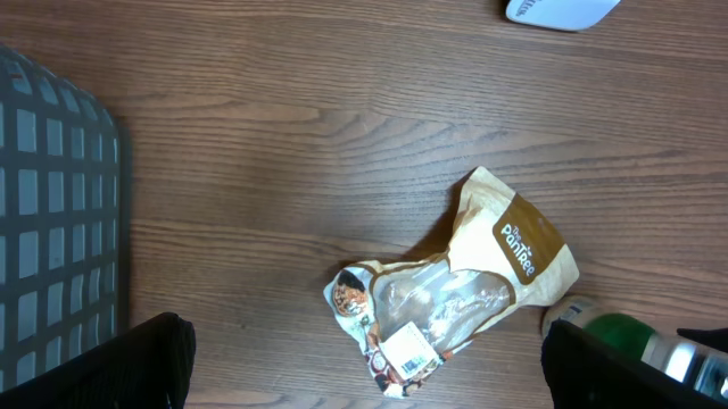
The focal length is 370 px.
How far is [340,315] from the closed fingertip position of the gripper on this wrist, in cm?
24.4

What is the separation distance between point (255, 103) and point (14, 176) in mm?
196

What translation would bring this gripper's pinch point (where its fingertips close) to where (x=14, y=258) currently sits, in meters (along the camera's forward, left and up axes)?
(0.103, 0.190, 0.005)

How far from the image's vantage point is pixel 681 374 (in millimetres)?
233

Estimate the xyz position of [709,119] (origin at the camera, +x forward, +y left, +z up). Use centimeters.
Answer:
(37.7, -35.4, 8.9)

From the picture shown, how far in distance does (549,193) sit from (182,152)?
364 millimetres

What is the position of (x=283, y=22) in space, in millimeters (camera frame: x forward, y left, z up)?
(353, 79, 177)

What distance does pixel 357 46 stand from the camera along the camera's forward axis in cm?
35.7

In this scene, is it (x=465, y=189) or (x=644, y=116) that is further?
(x=644, y=116)

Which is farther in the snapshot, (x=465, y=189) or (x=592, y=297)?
(x=592, y=297)

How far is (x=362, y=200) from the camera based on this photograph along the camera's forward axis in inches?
14.25

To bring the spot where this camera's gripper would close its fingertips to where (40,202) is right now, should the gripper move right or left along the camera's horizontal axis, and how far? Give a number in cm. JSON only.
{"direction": "left", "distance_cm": 19.2}

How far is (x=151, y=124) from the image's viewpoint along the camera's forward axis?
0.350 meters

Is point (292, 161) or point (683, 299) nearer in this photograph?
point (292, 161)

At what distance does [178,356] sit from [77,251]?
0.223 meters

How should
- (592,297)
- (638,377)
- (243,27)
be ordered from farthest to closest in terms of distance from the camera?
(592,297), (243,27), (638,377)

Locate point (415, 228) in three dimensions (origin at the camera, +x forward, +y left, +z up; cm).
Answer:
(36.5, -4.9, -2.3)

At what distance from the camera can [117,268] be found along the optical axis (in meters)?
0.324

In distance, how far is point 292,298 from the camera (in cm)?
36.2

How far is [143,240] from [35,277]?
140mm

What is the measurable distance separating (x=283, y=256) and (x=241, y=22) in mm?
229

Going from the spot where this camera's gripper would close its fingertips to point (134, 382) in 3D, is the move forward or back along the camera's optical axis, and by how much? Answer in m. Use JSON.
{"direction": "back", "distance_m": 0.019}

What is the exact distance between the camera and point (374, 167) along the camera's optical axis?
36.1 centimetres

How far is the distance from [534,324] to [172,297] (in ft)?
1.185

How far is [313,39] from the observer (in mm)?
355

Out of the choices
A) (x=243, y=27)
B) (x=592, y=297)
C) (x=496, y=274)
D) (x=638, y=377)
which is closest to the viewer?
(x=638, y=377)

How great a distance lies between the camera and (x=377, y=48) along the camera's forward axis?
1.174 feet
